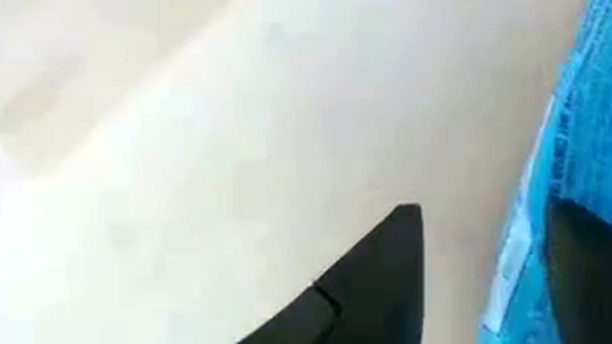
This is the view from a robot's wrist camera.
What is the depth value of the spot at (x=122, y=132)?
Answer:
140mm
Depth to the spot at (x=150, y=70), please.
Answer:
136mm
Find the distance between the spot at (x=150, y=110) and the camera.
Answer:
138mm
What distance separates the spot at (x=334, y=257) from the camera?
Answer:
132mm
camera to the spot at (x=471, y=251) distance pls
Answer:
124mm
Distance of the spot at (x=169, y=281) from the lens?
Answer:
143mm
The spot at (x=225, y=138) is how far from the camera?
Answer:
134mm
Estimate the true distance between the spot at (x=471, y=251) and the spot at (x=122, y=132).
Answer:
75mm
